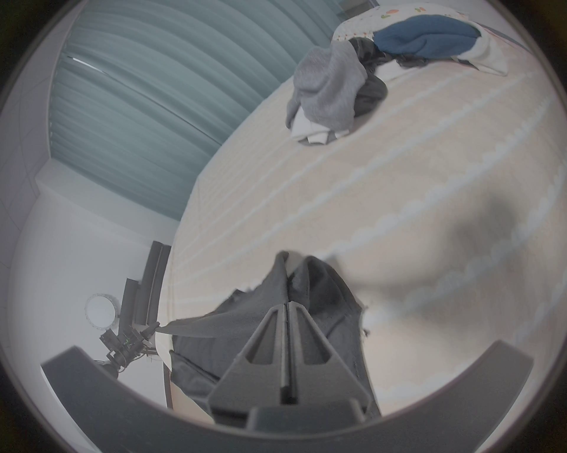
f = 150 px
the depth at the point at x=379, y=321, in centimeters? ~11 cm.
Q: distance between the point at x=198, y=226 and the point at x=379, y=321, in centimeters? ~66 cm.
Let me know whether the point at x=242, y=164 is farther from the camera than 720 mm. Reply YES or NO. NO.
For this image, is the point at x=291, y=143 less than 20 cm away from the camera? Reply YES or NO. NO.
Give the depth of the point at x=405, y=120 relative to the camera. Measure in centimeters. ~15 cm.
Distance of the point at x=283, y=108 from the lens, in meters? ~0.48 m.
